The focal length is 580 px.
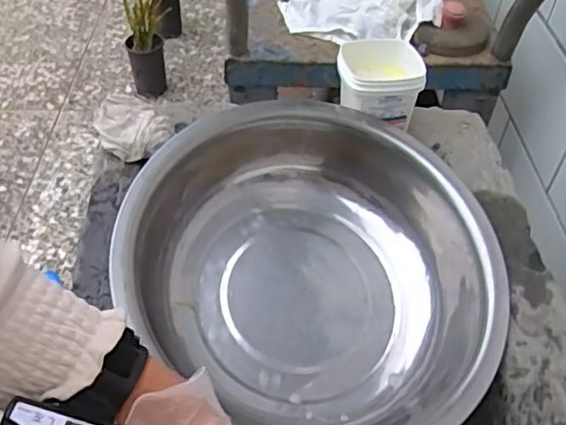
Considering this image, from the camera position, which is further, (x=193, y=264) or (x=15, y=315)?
(x=193, y=264)

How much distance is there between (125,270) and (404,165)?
0.326 meters

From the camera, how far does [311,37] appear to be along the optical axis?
939 mm

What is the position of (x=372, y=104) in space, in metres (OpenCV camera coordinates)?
(0.106, -0.127, 0.678)

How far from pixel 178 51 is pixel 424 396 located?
1792 mm

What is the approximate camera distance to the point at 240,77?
36.68 inches

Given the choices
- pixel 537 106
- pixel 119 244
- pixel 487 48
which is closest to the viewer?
pixel 119 244

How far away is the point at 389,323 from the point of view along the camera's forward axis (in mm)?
677

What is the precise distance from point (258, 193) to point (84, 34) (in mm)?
1762

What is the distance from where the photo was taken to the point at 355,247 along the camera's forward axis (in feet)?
2.365

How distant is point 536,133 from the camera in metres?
1.029

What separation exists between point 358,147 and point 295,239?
0.443 feet

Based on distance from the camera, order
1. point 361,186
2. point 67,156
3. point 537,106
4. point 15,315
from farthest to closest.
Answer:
point 67,156 → point 537,106 → point 361,186 → point 15,315

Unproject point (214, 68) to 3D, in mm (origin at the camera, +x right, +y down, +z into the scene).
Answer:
(-254, -532, 2114)

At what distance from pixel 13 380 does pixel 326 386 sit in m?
0.352

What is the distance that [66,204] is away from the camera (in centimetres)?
162.3

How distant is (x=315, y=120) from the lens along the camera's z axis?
0.685 m

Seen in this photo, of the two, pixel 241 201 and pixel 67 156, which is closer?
pixel 241 201

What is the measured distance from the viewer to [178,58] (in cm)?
209.2

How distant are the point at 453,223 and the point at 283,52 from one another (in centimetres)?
41.6

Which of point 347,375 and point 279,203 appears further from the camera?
point 279,203

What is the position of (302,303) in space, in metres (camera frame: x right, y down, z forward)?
(0.022, 0.102, 0.670)

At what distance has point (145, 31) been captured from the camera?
1.774m
